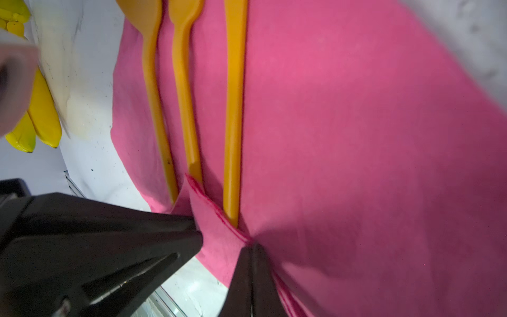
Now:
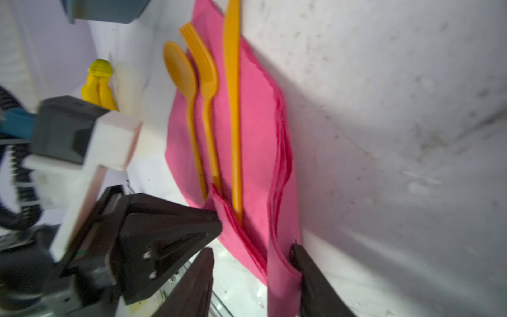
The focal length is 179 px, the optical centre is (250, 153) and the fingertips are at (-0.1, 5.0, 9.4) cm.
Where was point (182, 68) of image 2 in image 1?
out of view
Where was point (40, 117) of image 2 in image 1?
out of view
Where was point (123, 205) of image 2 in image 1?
[7, 219]
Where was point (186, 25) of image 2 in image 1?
out of view
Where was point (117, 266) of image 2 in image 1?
out of view
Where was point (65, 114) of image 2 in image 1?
out of view
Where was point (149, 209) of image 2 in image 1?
[66, 224]
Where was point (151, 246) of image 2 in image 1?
[70, 295]
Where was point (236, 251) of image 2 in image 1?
[221, 270]
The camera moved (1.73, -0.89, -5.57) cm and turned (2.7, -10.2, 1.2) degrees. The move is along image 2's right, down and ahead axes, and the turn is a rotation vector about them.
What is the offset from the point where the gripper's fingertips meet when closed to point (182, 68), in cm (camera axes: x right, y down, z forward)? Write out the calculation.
Match in image 1: out of view, so can't triangulate
Depth ~ 15.0 cm
Right of the camera ~ -5.7 cm
Down from the camera ~ -6.7 cm
From the fingertips = (right, down, depth) - fingertips = (-5.7, -6.7, 15.0) - (-0.1, 5.0, 9.4) = (-5.6, -11.7, 5.6) cm
Is that point where the fingertips would close? no
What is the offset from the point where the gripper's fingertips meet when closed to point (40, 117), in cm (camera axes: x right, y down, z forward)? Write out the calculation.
Match in image 1: out of view, so can't triangulate
Depth ~ 9.4 cm
Right of the camera ~ -11.1 cm
Down from the camera ~ -1.7 cm
From the fingertips = (right, down, depth) - fingertips = (-11.1, -1.7, 9.4) - (-0.1, 5.0, 9.4) = (-11.0, -6.7, 0.0) cm
Is that point where the fingertips would close? no
